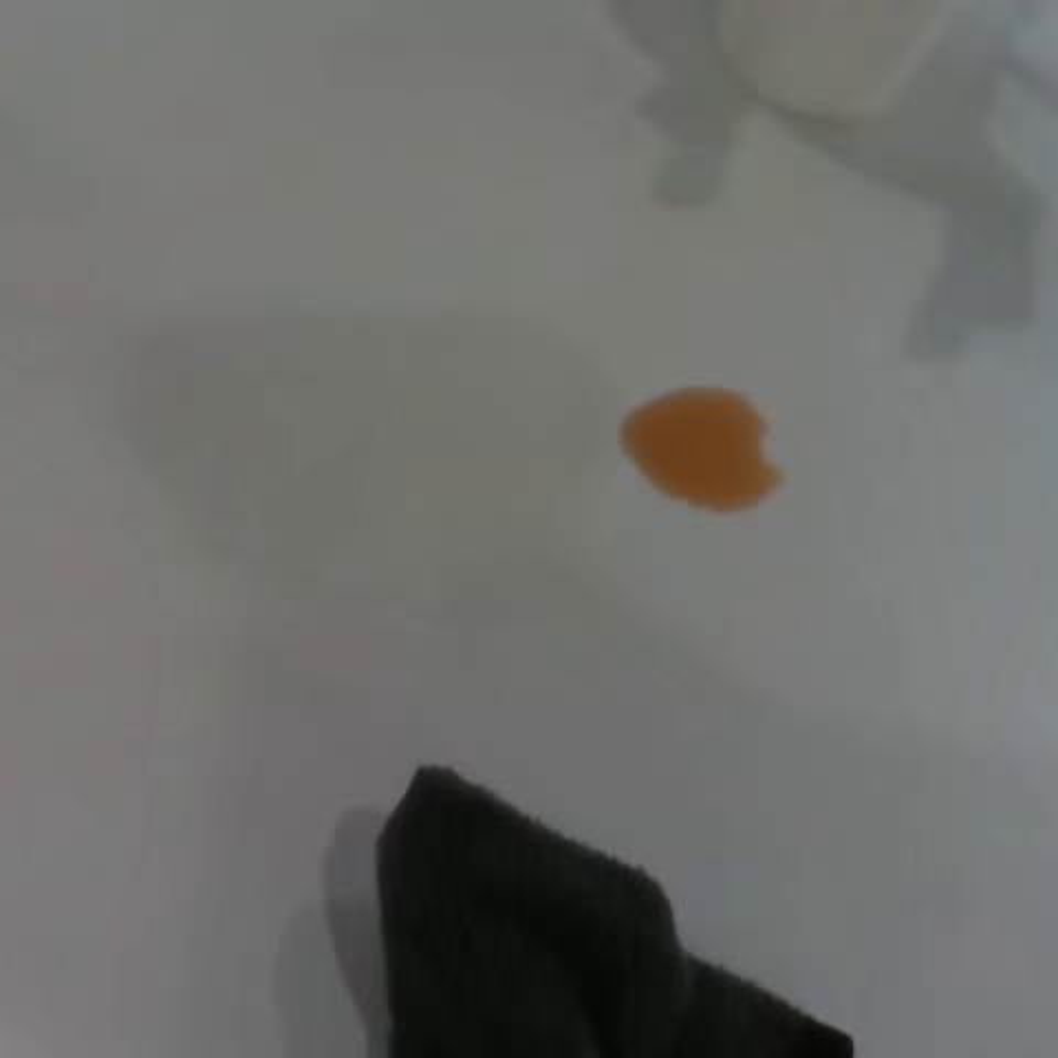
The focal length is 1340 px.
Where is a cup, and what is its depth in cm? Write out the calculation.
Location: (825, 45)
Opposite edges: (730, 60), (922, 60)
Apparent span = 922 - 730 = 192 px
True span ≈ 4.8 cm
Distance from the camera = focal length · true span / apparent span = 1340 · 4.8 / 192 = 33.5 cm
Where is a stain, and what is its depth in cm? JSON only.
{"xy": [702, 446], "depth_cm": 28.9}
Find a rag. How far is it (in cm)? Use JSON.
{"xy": [552, 937], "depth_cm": 19.5}
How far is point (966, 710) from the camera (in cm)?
26.5
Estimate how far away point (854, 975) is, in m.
0.231
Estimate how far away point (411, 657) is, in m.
0.248
